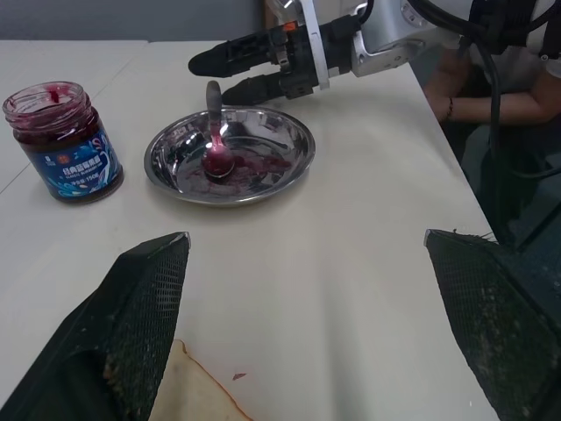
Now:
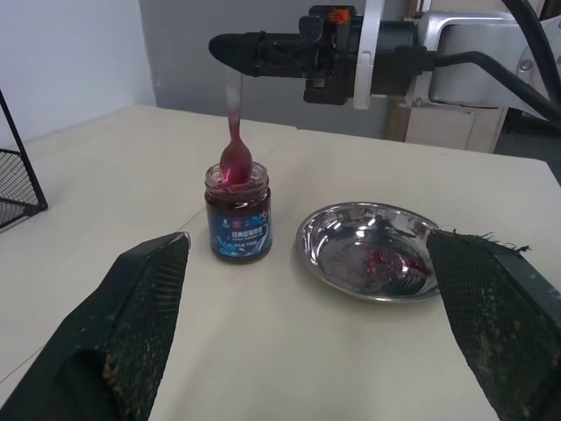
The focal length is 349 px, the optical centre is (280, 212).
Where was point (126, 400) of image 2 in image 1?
on the gripper
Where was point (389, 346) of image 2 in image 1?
[252, 241]
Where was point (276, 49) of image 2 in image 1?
moved
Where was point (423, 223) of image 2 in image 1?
[277, 117]
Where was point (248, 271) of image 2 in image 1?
[100, 208]
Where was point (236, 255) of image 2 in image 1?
[79, 194]
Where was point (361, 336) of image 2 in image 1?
[224, 240]
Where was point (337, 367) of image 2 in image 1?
[202, 276]
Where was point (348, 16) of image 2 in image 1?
moved
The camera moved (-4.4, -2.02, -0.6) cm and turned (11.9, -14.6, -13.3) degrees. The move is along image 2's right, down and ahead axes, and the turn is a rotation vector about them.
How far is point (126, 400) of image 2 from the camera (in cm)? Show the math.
In image 1: it moves with the camera, so can't triangulate
Depth ~ 6.2 cm
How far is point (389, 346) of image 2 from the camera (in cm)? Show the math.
In image 1: (252, 241)
Lens distortion: small
With the camera's turn undone = (252, 241) rotated by (-11.9, 14.6, 13.3) degrees = (327, 320)
Shift in x = 327 - 389 = -62 px
Pixels from centre = 327 - 280 = 47 px
Depth = (focal length * move right - pixels from centre * move ahead) / shift = (349 * (-4.4) - 47 * (-0.6)) / (-62) = (-1535.6 - (-28.2)) / (-62) = -1507.4 / (-62) = 24.3 cm
